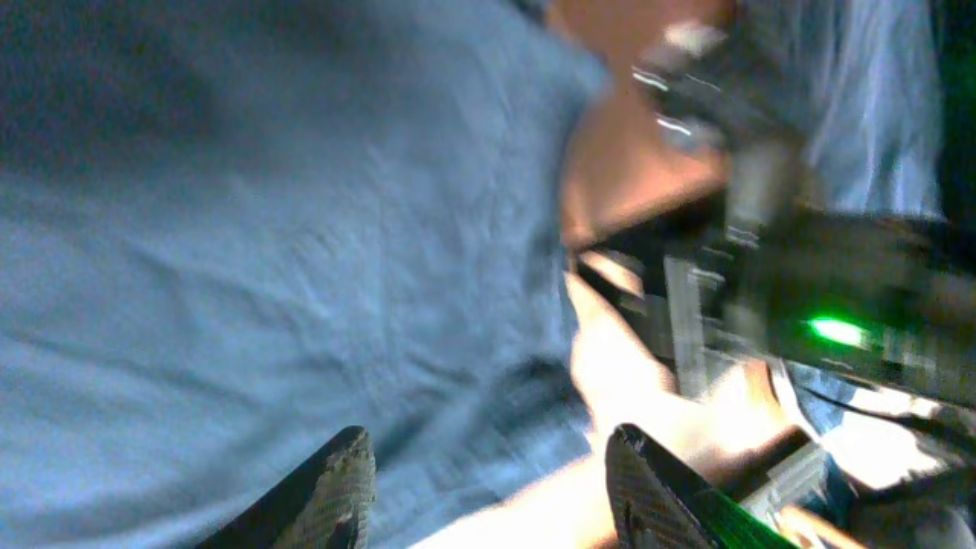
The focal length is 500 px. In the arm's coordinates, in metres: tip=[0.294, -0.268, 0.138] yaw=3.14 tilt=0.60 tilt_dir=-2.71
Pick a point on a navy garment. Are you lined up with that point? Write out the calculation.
Navy garment: at (282, 260)
Going straight down, the gripper lands at: (312, 291)
Offset right in the picture ≈ -0.011 m
Offset up in the picture ≈ 0.015 m
Picture right, in the arm's axes = (cos(yaw), sin(yaw)) = (cos(3.14), sin(3.14)) = (-1.000, 0.002)
Picture up, in the arm's axes = (-sin(yaw), cos(yaw)) = (-0.002, -1.000)
Move = offset right × picture right + offset up × picture up = -0.011 × (-1.000, 0.002) + 0.015 × (-0.002, -1.000) = (0.011, -0.015) m
Target = tip + move = (0.294, -0.268) + (0.011, -0.015) = (0.305, -0.283) m
Length of the move = √(0.011² + (-0.015)²) = 0.019 m
Lined up (within 0.02 m)? 0.019 < 0.02, so yes
